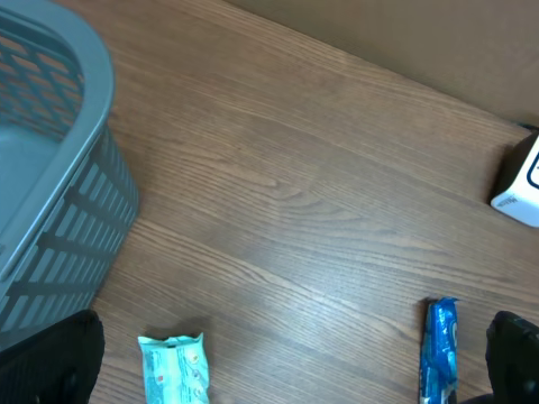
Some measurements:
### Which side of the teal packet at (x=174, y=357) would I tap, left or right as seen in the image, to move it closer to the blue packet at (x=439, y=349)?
left

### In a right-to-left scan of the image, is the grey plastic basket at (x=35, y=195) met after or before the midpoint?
after

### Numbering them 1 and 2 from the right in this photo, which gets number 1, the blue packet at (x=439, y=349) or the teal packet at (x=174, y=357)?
the blue packet

